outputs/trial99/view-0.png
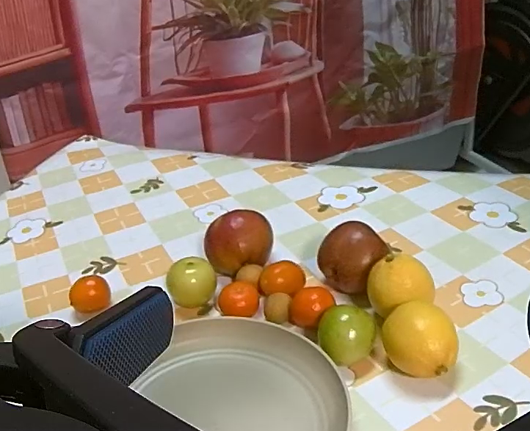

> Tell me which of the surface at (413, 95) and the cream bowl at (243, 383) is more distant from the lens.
the surface at (413, 95)
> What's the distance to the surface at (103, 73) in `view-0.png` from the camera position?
approx. 114.2 cm
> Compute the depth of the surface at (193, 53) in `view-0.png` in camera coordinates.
approx. 120.8 cm
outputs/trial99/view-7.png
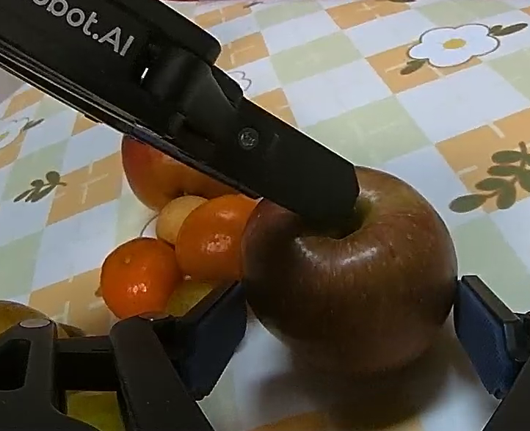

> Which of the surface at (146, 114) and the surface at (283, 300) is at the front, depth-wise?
the surface at (146, 114)
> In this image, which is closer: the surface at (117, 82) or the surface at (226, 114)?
the surface at (117, 82)
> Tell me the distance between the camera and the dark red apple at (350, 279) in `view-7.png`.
approx. 11.9 cm
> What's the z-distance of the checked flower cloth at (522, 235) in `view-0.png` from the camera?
approx. 59.1 cm
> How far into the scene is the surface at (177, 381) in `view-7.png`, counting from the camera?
approx. 7.8 cm
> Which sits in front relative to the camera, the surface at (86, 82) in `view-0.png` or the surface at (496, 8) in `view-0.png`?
the surface at (86, 82) in `view-0.png`
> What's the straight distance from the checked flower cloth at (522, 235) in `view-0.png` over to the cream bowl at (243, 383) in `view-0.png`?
approx. 36.6 cm
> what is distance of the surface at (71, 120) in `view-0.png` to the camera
approx. 116.0 cm
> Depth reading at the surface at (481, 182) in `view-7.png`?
approx. 21.9 cm
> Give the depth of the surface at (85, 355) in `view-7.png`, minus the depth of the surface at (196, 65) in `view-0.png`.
-112.9 cm
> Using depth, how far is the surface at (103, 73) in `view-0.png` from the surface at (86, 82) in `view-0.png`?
approx. 4.5 cm
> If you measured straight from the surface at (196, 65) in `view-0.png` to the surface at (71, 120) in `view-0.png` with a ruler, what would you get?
approx. 31.4 cm
